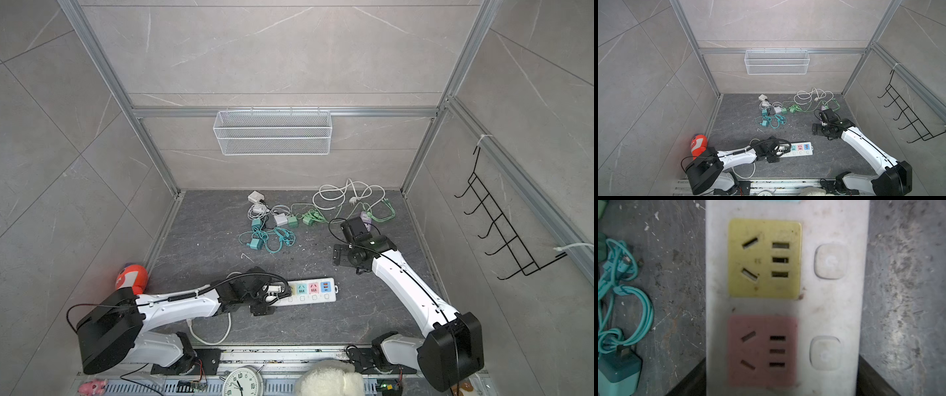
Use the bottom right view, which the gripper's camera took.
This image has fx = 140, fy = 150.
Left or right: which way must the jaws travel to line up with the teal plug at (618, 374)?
left
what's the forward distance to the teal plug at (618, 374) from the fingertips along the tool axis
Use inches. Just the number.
1.7
